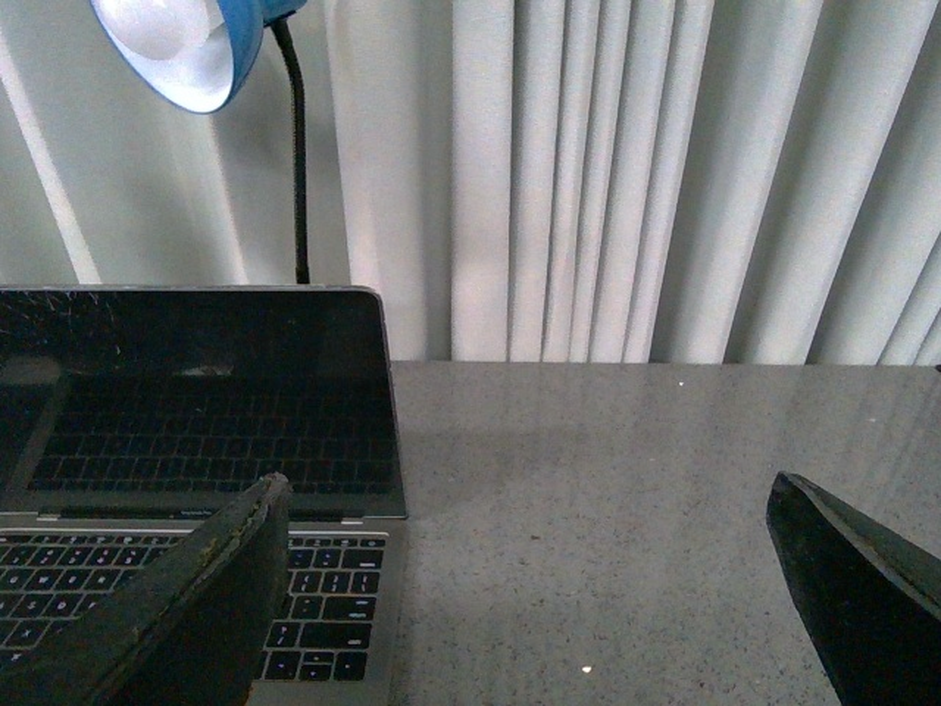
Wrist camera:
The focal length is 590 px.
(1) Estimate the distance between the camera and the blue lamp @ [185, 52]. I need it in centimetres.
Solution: approximately 34.5 cm
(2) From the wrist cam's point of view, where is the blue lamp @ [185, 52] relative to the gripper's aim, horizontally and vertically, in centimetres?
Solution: left: 17.9 cm; up: 5.5 cm
